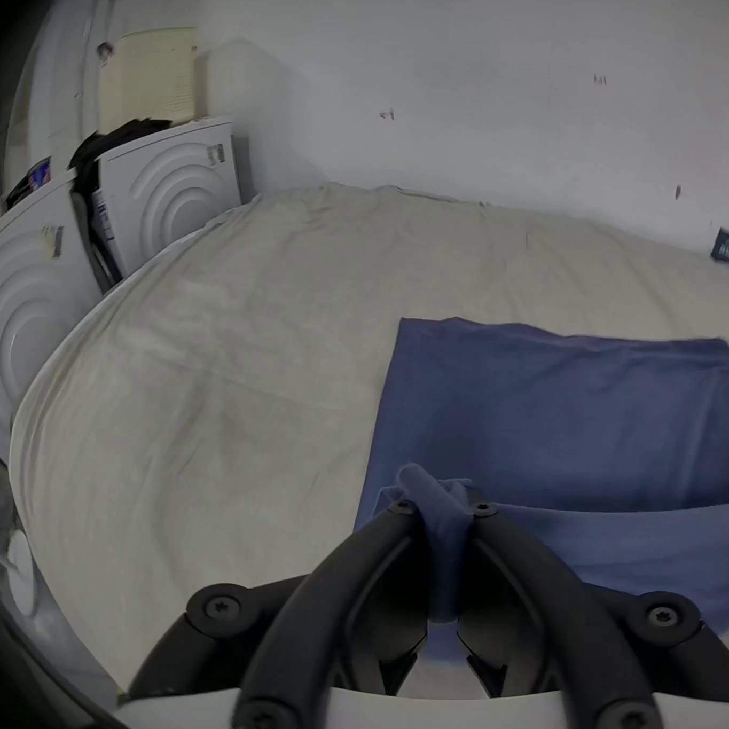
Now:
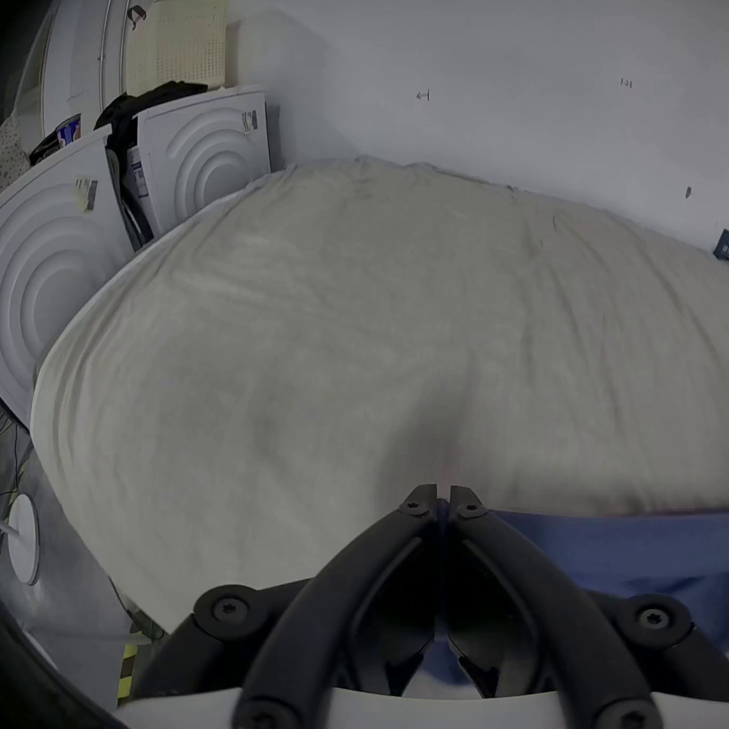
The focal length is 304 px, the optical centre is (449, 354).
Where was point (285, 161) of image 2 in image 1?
[255, 192]
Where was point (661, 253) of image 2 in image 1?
[653, 262]
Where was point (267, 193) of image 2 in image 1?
[223, 230]
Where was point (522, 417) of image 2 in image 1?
hidden
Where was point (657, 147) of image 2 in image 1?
[639, 146]
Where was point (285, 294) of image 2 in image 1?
[206, 350]
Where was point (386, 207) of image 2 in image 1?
[335, 238]
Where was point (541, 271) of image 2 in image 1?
[500, 299]
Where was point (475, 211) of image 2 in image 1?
[433, 233]
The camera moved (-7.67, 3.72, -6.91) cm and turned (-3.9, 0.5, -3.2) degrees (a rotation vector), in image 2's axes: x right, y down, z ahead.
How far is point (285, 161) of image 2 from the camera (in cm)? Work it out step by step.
Match in image 1: (255, 192)
Lens distortion: too large to triangulate
Depth ≈ 103.4 cm
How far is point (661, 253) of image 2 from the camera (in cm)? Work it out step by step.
Match in image 1: (653, 262)
Lens distortion: too large to triangulate
Depth ≈ 65.6 cm
